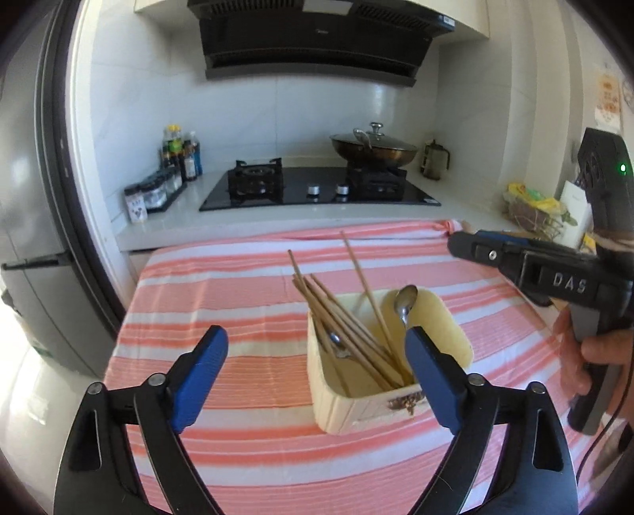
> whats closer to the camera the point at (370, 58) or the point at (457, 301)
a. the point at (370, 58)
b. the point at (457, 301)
b
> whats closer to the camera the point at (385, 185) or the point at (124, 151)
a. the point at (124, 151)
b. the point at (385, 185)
a
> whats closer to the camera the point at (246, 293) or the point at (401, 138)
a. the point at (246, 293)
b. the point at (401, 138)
a
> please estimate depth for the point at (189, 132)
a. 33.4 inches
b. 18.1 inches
a
